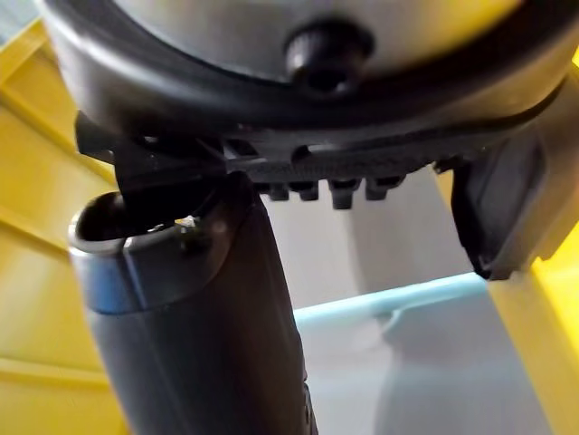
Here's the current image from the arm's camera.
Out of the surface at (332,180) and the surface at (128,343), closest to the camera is the surface at (128,343).
